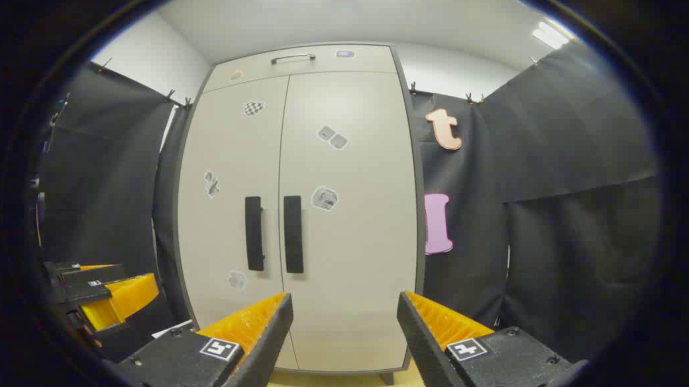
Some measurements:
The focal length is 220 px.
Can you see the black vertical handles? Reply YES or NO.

YES

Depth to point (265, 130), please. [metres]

0.413

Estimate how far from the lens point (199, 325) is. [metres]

0.342

